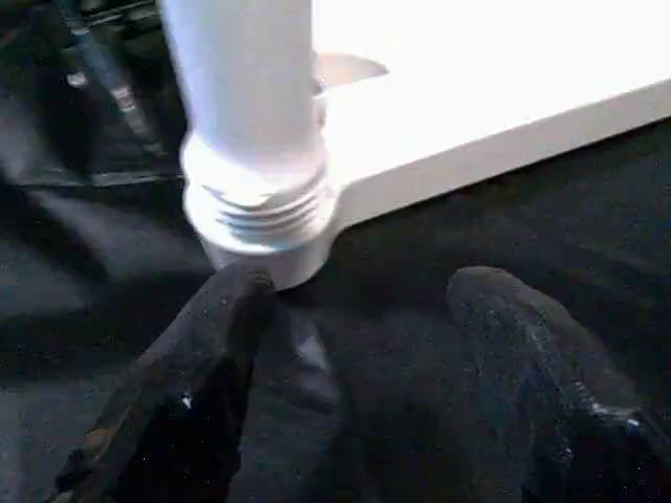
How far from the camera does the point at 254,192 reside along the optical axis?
0.12 meters

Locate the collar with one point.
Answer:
(256, 204)
